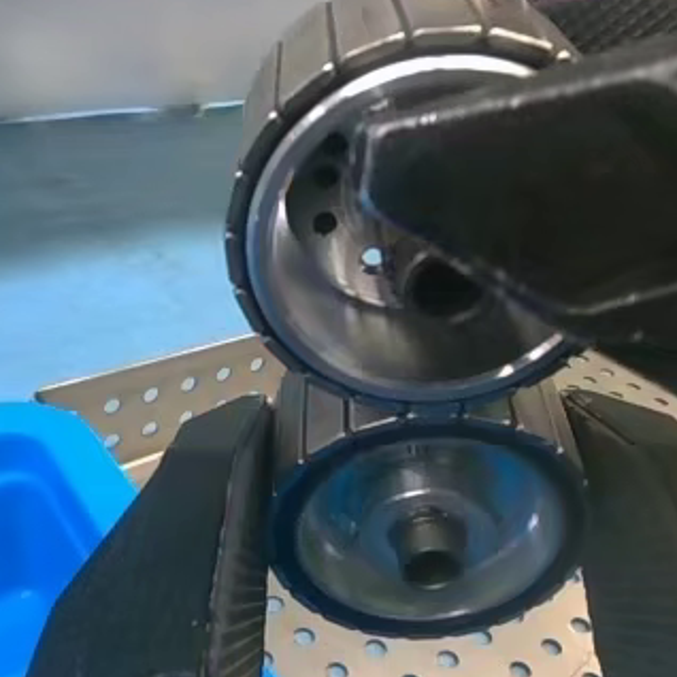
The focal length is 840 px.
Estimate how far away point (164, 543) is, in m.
0.068
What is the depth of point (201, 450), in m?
0.081
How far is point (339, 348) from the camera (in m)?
0.079
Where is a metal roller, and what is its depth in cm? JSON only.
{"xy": [428, 522], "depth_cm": 8.4}
